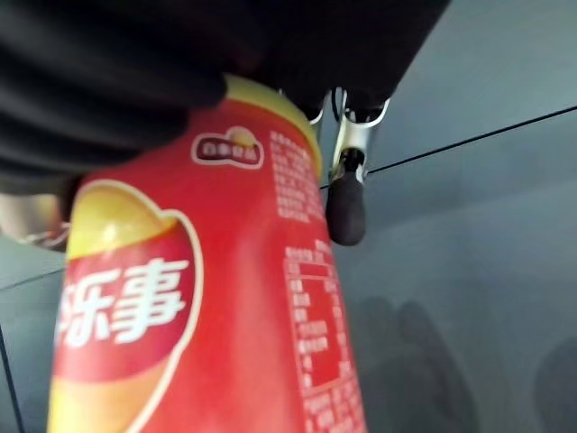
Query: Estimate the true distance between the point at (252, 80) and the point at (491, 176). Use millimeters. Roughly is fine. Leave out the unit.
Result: 172
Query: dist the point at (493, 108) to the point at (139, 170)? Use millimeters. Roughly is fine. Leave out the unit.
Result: 216
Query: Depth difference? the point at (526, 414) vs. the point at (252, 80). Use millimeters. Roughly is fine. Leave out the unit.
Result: 80
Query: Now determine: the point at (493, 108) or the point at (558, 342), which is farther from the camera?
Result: point at (493, 108)
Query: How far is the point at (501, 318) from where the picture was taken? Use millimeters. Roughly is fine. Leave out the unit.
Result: 162
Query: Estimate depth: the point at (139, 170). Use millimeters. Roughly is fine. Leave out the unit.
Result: 57
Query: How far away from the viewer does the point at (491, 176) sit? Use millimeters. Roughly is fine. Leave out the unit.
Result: 175
